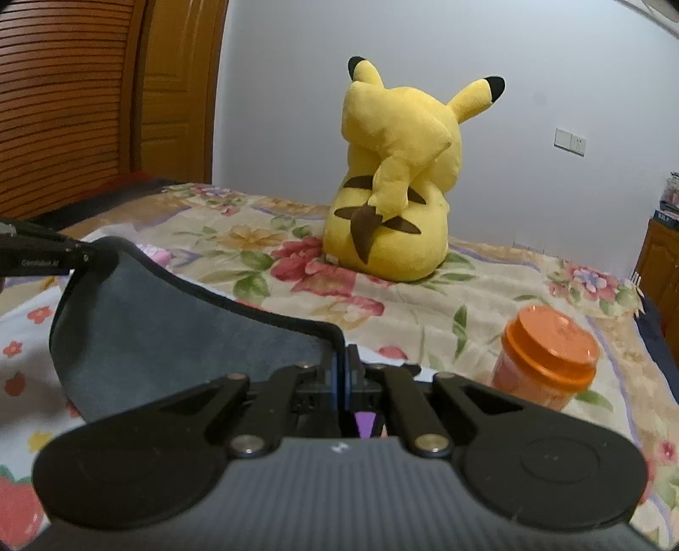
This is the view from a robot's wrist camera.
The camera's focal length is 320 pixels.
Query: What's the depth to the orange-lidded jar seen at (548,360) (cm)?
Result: The depth is 16.8 cm.
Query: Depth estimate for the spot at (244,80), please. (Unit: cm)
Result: Roughly 154.4 cm from the viewpoint.
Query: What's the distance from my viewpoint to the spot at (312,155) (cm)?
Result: The depth is 161.0 cm.
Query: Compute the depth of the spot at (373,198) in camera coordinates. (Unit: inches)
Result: It's 19.6 in away.
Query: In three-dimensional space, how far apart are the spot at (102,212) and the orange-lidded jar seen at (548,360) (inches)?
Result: approx 35.5 in
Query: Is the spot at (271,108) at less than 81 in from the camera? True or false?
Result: True
